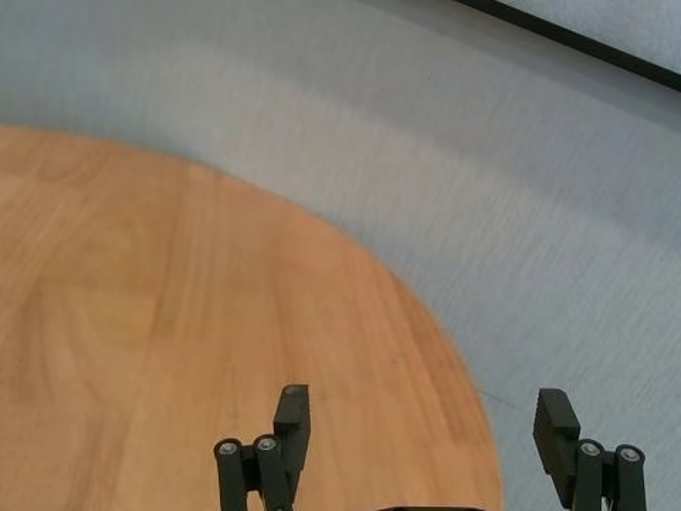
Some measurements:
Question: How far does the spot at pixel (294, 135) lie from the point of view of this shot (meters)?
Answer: 0.565 meters

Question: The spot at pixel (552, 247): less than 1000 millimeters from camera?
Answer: Yes

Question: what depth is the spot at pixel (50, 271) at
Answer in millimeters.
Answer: 392 millimeters

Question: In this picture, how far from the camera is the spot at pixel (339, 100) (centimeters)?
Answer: 53.5 centimeters

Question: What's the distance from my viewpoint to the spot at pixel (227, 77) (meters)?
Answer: 0.565 meters

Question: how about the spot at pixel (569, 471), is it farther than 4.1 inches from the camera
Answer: Yes

